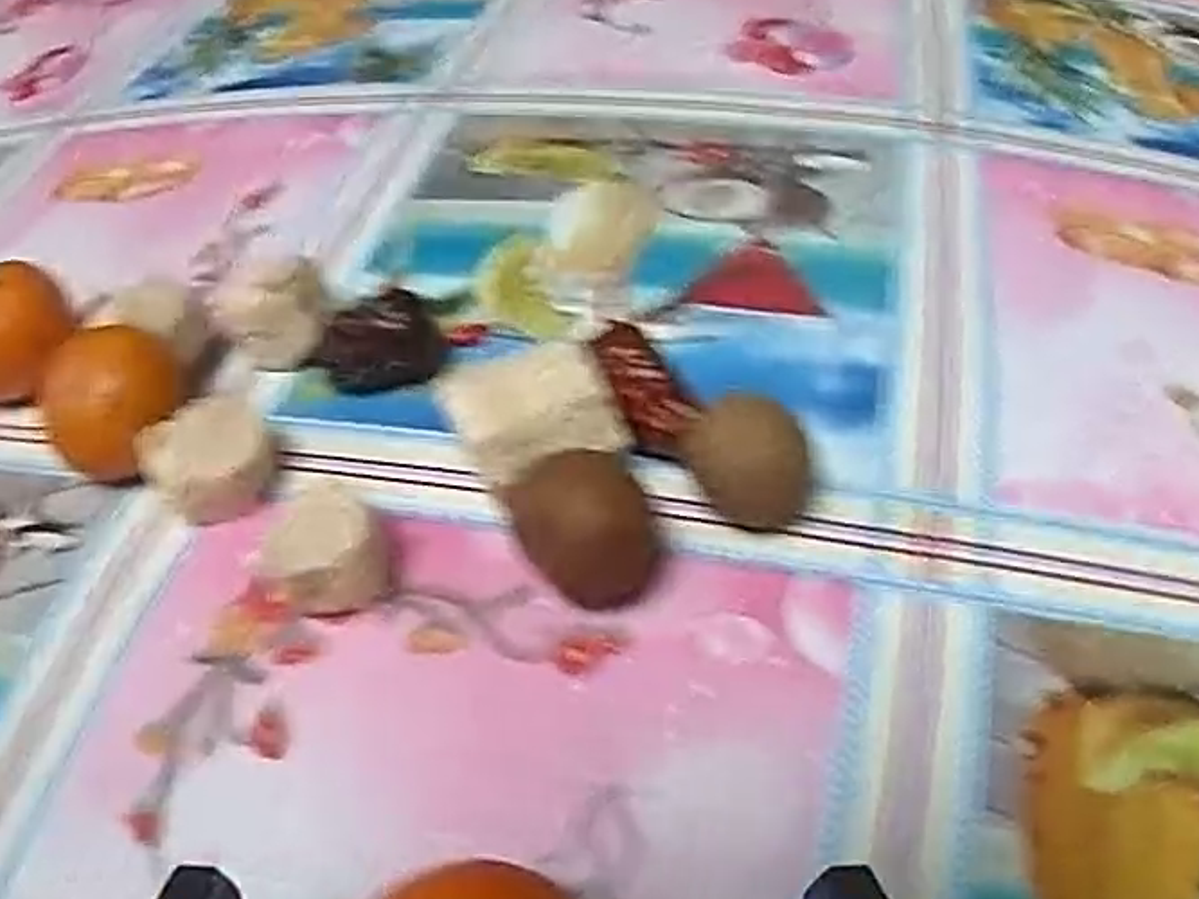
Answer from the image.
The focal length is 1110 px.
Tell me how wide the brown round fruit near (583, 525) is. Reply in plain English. The estimated width of the brown round fruit near (583, 525) is 0.8 inches.
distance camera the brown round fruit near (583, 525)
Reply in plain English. The brown round fruit near (583, 525) has a depth from the camera of 6.9 inches.
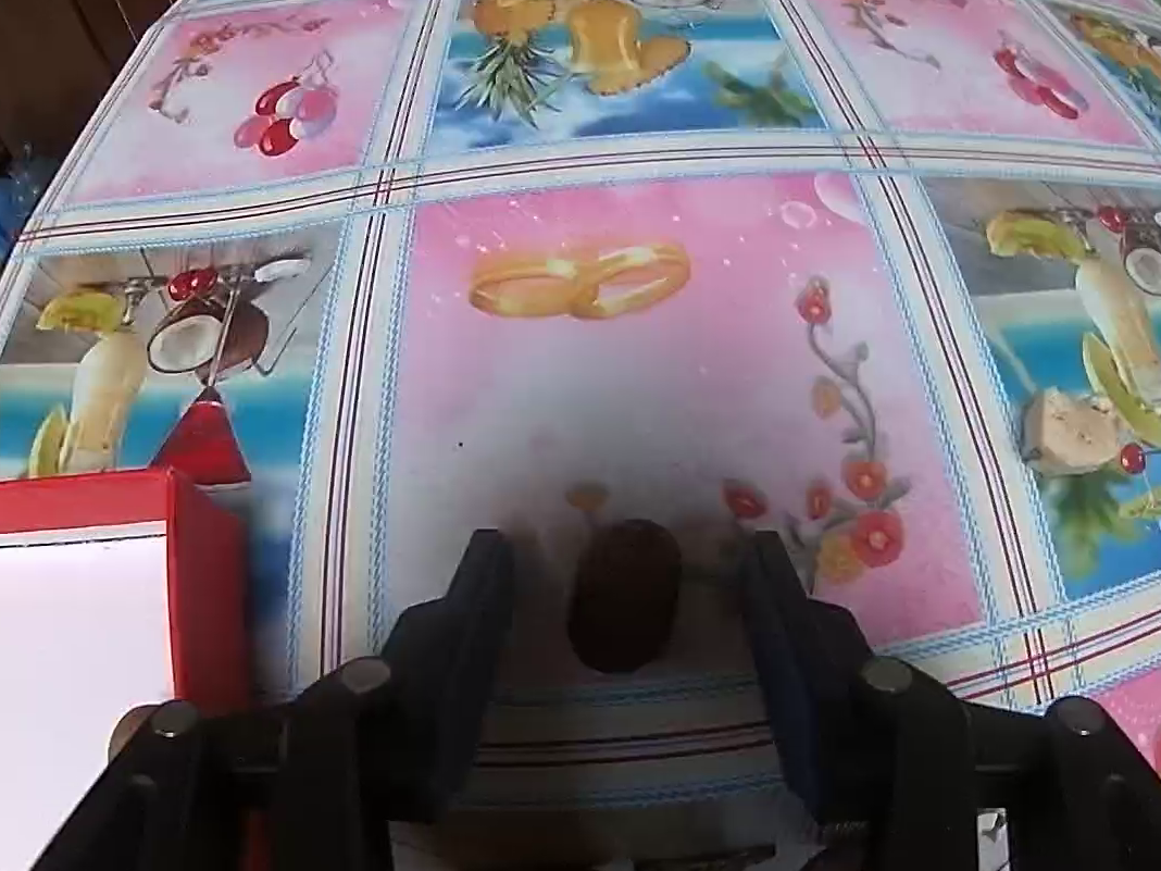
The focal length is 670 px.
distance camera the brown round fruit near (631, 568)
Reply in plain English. The brown round fruit near (631, 568) has a depth from the camera of 5.1 inches.
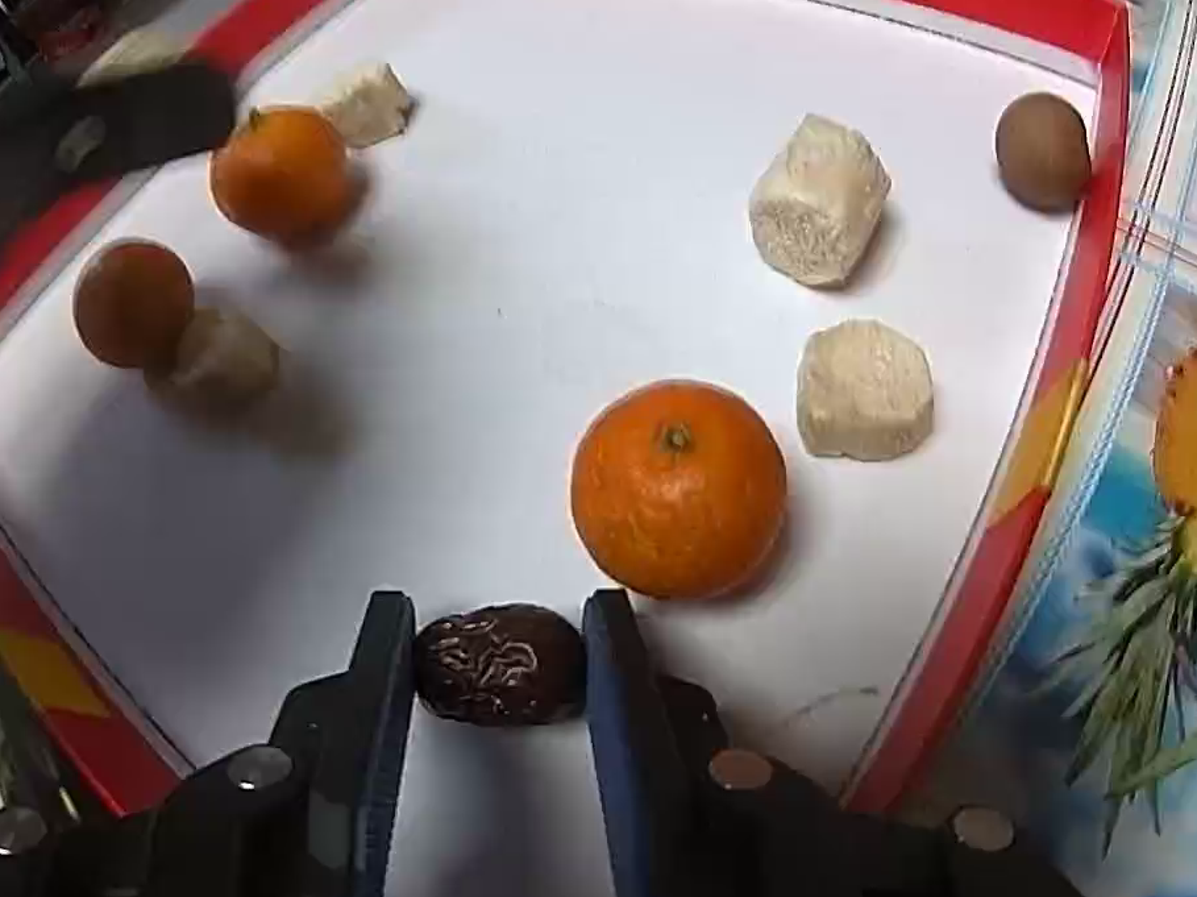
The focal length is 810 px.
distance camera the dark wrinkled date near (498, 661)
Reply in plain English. The dark wrinkled date near (498, 661) has a depth from the camera of 4.6 inches.
